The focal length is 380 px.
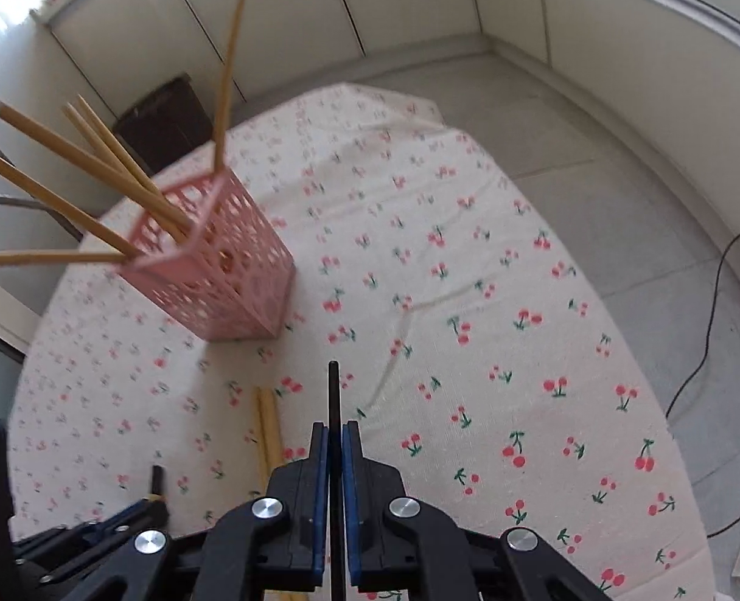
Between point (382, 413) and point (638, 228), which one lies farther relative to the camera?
point (638, 228)

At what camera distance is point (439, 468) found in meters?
0.176

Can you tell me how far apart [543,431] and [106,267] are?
478 millimetres

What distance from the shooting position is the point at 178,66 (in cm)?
86.6

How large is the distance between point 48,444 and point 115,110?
44.20 inches

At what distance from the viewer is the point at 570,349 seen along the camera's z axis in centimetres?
19.2

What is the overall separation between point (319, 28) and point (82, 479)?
1.189 m

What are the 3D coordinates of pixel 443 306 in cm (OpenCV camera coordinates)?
(4.5, 0.3, 23.0)

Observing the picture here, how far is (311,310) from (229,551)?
20.6cm

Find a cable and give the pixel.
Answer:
(706, 350)

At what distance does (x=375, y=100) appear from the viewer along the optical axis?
1.326ft

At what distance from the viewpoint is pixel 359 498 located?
0.238 feet

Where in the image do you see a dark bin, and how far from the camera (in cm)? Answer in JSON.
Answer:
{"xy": [165, 117], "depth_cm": 75.9}

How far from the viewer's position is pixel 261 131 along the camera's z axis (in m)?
0.440

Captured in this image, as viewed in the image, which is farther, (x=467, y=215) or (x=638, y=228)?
(x=638, y=228)

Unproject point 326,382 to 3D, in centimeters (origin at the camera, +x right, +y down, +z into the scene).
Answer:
(-2.6, 4.9, 22.1)

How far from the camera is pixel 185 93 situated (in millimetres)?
782

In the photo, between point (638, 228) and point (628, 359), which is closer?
point (628, 359)

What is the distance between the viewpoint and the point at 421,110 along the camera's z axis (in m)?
0.445

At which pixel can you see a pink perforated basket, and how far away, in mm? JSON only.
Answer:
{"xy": [220, 283], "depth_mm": 196}
